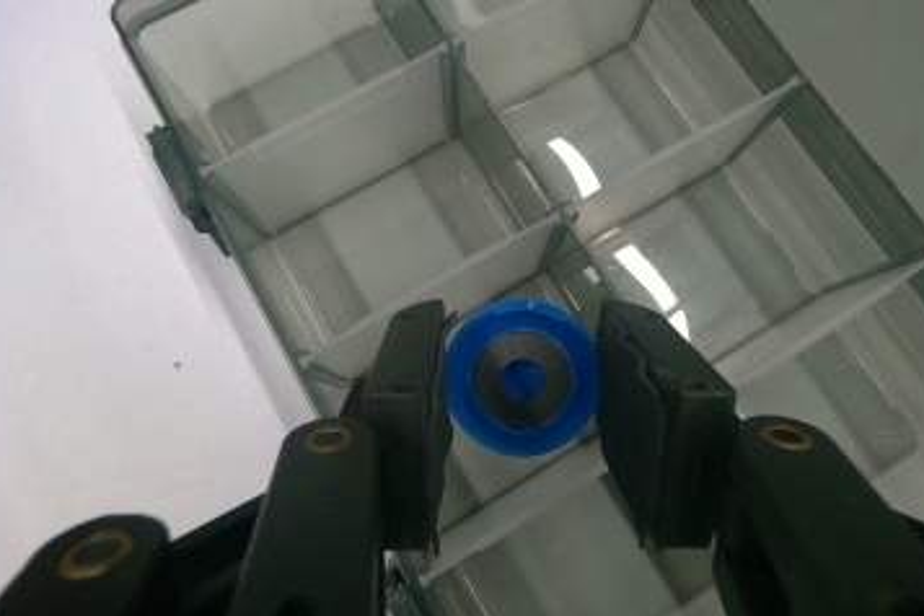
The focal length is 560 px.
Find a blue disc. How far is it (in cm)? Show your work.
Position in the image: (521, 353)
Edges: (522, 301), (522, 454)
Span in the image = 454 - 301 = 153 px
Real span ≈ 2.5 cm
Depth = focal length · real span / span in the image = 560 · 2.5 / 153 = 9.2 cm
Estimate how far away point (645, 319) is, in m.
0.089
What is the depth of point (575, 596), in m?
0.142
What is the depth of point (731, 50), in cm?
14.2
